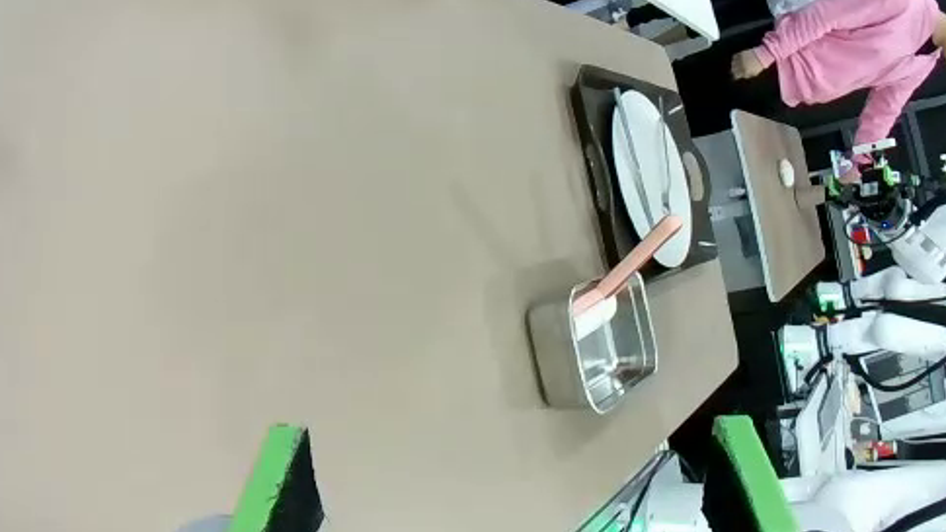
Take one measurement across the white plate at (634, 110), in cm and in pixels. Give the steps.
Physical size ≈ 25.3 cm
Edges: (625, 92), (678, 263)
Size in pixels = √((678 − 625)² + (263 − 92)²) = 179 px
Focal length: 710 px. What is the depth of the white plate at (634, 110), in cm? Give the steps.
Depth = focal length × physical size ÷ size in pixels = 710 × 25.3 ÷ 179 = 100.4 cm
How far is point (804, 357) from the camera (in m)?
2.104
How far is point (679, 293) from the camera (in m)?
1.038
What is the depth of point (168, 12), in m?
0.413
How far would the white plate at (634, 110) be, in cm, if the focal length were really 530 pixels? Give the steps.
Depth = focal length × physical size ÷ size in pixels = 530 × 25.3 ÷ 179 = 74.9 cm
